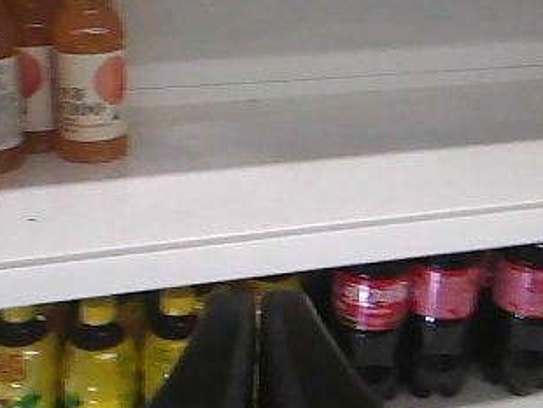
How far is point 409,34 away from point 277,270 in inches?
18.00

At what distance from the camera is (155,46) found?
3.080 feet

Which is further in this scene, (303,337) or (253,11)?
(253,11)

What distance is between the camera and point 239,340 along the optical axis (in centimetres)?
10.2

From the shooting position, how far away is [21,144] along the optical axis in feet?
2.575

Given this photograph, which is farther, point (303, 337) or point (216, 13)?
point (216, 13)

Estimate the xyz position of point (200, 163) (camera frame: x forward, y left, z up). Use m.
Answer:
(0.804, 0.066, 0.037)

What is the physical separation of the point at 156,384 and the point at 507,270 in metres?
0.394

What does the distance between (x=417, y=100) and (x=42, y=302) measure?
53.9cm

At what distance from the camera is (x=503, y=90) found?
3.446 feet

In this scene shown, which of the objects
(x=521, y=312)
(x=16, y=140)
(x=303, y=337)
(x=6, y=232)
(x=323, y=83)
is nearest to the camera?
(x=303, y=337)

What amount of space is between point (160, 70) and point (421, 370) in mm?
429

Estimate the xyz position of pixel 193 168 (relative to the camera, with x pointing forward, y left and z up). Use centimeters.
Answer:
(79.0, 7.1, 3.2)

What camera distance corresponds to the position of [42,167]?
0.779 meters

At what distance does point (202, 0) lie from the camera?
934mm

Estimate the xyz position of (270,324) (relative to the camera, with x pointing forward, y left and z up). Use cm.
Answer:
(10.7, 0.0, -1.5)

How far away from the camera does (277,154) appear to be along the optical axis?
83.0cm

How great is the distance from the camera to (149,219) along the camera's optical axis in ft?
2.275

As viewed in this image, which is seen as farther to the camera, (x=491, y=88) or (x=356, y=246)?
(x=491, y=88)

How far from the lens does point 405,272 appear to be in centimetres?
90.6

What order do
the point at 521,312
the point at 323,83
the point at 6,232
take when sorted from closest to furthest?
the point at 6,232 < the point at 521,312 < the point at 323,83

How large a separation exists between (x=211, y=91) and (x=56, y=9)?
0.782 feet

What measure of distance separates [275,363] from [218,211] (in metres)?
0.616
